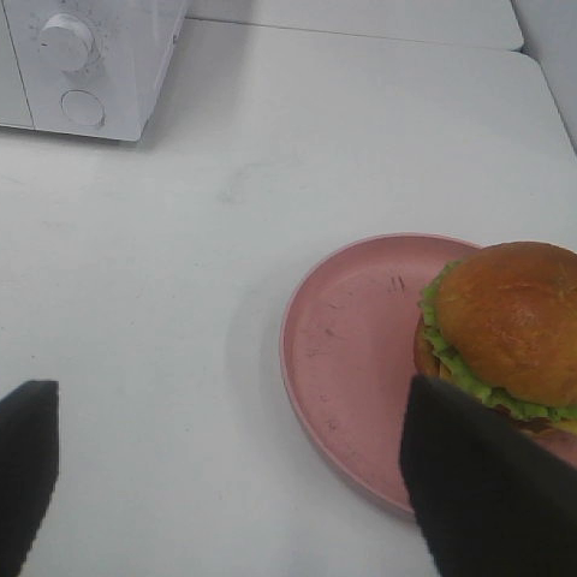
Give the horizontal offset in the image from the fingertips to the pink plate at <354, 348>.
right: 8.8 centimetres
What's the forward offset of the burger at <521, 332> from the fingertips along the tool axis?
18.0 centimetres
sideways offset the burger at <521, 332> vs gripper
right: 15.6 centimetres
Distance of the pink plate at <354, 348> from the lens?
41.0 centimetres
